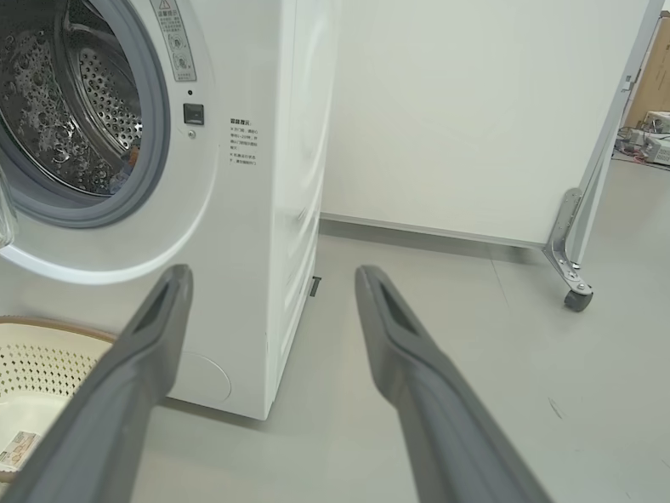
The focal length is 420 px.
Question: Estimate the extra distance from the camera to point (422,297) compared with point (322,329). Answer in m. Round it. Format: JSON
Answer: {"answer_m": 0.15}

Question: Determine whether point (617,272) is positioned farther from the camera than point (207,222). Format: JSON
Answer: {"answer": true}

Question: If you stretched a string from the white wheeled partition seen at (462,87) straight to point (617,272), how long would it be, in m? Round it. Format: JSON
Answer: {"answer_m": 0.69}

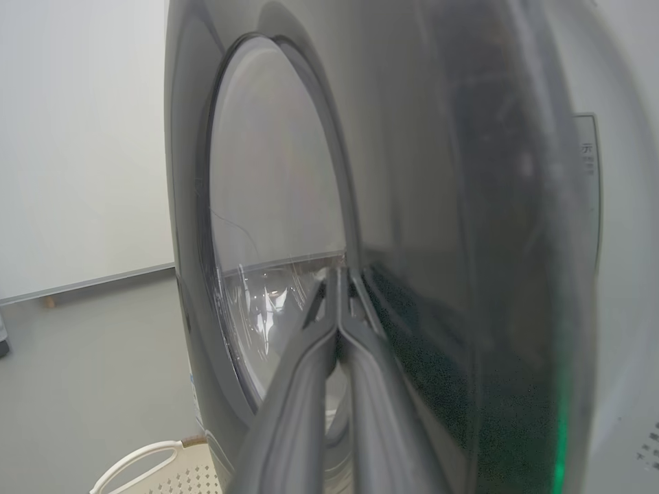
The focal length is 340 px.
Question: If you stretched a string from point (103,355) straight to point (122,230), how long would it be, in m? Round it. Format: JSON
Answer: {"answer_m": 0.37}

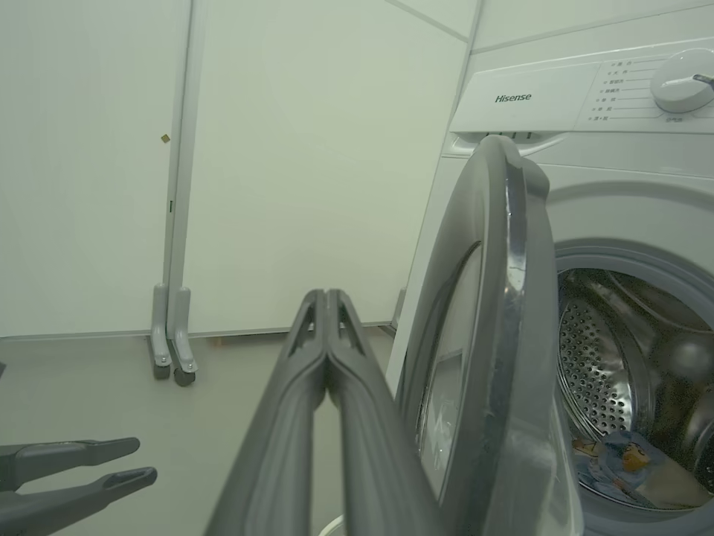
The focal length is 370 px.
Question: If you stretched a string from point (612,34) straight to point (66,380), how long would it be, in m? Round it. Format: JSON
Answer: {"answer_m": 1.55}

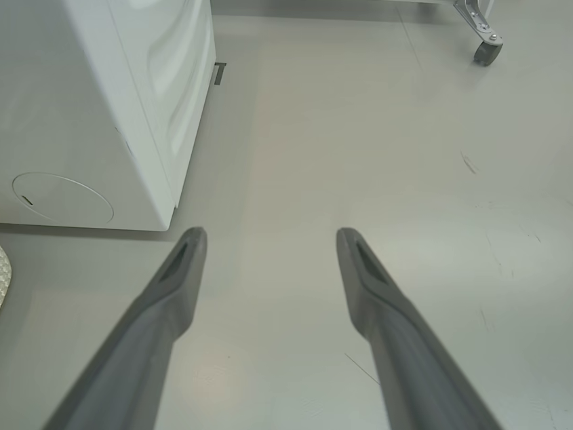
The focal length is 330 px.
Question: If you stretched a string from the washing machine seen at (142,99) straight to point (75,297), how long would it be, in m? Round it. Format: JSON
Answer: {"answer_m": 0.27}

